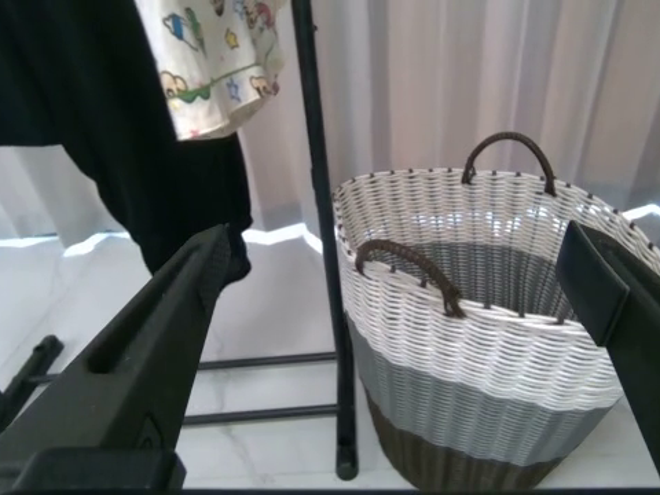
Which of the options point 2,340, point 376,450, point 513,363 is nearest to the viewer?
point 513,363

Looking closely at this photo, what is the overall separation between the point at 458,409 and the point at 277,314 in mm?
625

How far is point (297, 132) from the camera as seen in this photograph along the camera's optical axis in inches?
47.67

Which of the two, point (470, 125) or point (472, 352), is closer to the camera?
point (472, 352)

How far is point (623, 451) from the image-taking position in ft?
2.468

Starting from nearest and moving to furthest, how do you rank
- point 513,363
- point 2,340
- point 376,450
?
point 513,363 < point 376,450 < point 2,340

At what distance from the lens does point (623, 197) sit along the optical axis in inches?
48.00

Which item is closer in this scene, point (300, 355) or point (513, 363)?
point (513, 363)

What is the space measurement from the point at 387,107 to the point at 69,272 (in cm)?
98.5

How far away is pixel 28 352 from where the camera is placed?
42.91 inches

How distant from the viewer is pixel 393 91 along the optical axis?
112.8 centimetres

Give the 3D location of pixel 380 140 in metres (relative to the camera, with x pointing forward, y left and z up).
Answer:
(1.218, -0.140, 0.294)

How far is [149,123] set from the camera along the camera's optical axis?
64.5 cm

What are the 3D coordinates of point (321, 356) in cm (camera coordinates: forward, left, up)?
(100.9, 1.8, -24.8)

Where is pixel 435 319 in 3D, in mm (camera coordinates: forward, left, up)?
(505, -122, -83)

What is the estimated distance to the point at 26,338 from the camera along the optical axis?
1.117 m

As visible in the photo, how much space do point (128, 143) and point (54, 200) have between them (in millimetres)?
866

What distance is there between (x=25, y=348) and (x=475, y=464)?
3.437ft

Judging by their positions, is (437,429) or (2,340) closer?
(437,429)

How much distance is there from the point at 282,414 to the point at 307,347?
6.99 inches

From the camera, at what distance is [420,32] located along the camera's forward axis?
1.019 m

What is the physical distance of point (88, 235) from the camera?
138.1 cm

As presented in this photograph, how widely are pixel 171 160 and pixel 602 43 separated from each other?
97.6 cm
